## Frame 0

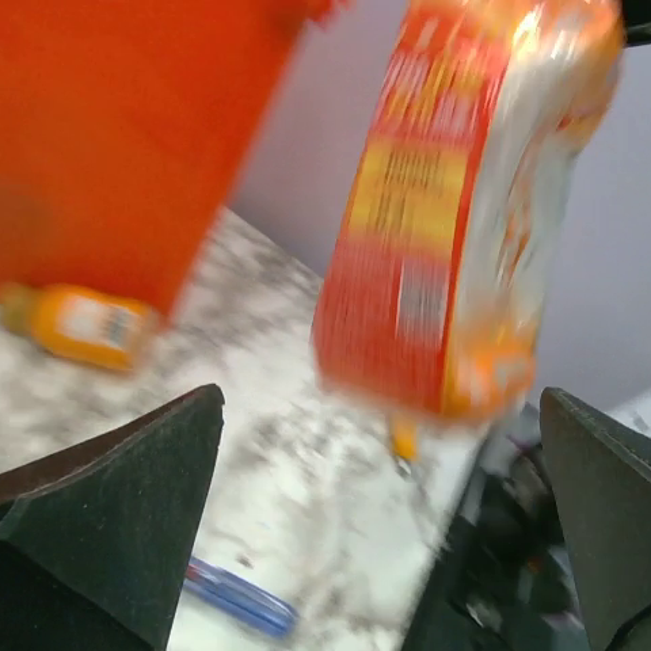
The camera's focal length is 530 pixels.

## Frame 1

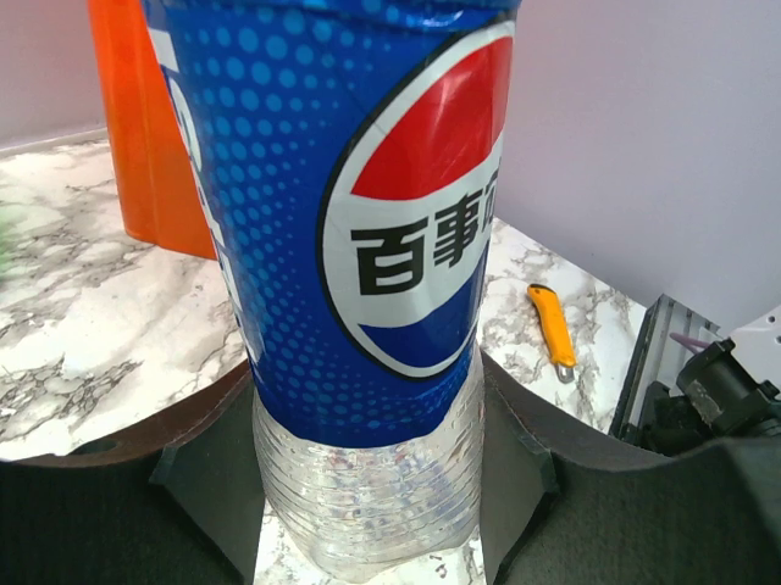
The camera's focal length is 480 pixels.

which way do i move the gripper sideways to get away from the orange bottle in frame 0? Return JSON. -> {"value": "right"}
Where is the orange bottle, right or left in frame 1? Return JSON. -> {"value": "left"}
